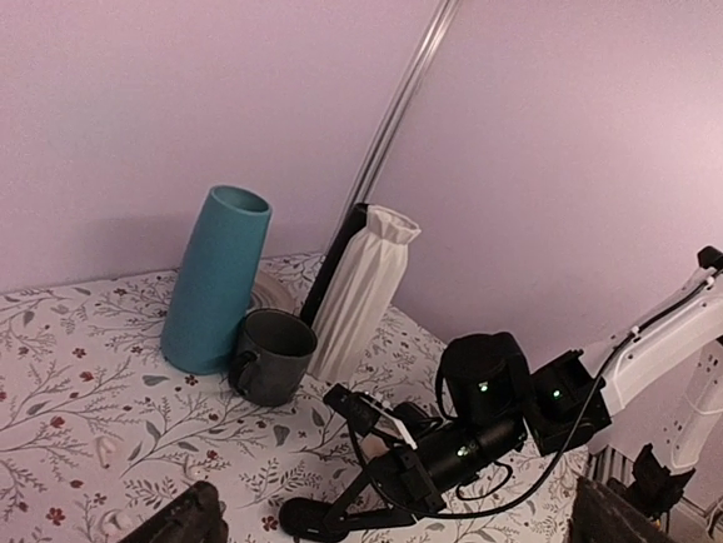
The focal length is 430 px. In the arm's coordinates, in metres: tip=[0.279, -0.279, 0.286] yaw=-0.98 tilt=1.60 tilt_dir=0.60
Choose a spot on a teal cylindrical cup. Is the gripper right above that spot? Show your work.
Teal cylindrical cup: at (209, 300)
Going straight down, the gripper lands: below the picture
Error right in the picture ≈ -0.142 m
Error up in the picture ≈ 0.320 m
Picture right, in the arm's axes = (cos(yaw), sin(yaw)) = (cos(-0.98), sin(-0.98)) = (0.557, -0.830)
Picture up, in the arm's axes = (-sin(yaw), cos(yaw)) = (0.830, 0.557)
Move = error right × picture right + error up × picture up = -0.142 × (0.557, -0.830) + 0.320 × (0.830, 0.557) = (0.187, 0.296) m
New position = tip + move = (0.279, -0.279) + (0.187, 0.296) = (0.466, 0.017) m
Distance to move = √(0.187² + 0.296²) = 0.350 m
Lined up (within 0.02 m)? 0.350 ≥ 0.02, so no
